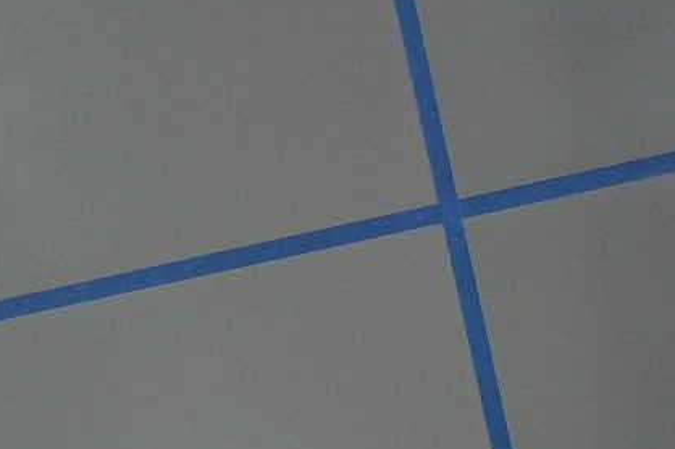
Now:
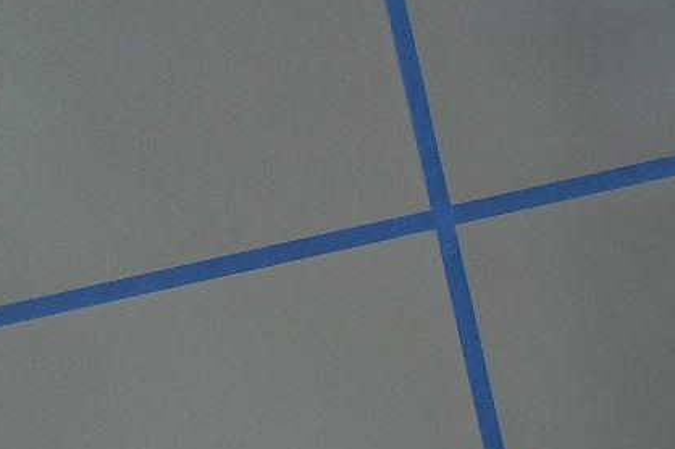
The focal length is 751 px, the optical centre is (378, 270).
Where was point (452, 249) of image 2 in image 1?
[459, 243]
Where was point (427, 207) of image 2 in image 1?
[434, 201]
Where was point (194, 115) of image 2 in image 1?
[201, 107]
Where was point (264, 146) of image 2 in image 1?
[270, 138]
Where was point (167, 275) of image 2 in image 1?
[173, 268]
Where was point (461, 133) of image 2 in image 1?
[468, 126]
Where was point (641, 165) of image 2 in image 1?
[650, 159]
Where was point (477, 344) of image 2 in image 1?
[484, 339]
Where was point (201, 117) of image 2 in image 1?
[207, 109]
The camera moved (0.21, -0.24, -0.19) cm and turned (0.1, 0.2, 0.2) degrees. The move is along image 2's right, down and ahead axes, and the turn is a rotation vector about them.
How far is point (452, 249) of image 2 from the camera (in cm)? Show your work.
Match in image 1: (459, 243)
Lens distortion: small
Without the rotation = (459, 243) rotated by (-0.1, -0.2, -0.2) degrees = (456, 244)
Shift in y = 244 - 249 = -5 px, too small to triangulate
Depth: about 37.1 cm
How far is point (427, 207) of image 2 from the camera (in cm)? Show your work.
Match in image 1: (434, 201)
Lens distortion: small
Without the rotation = (434, 201) rotated by (-0.1, -0.2, -0.2) degrees = (431, 202)
Shift in y = 202 - 207 = -5 px, too small to triangulate
Depth: about 37.1 cm
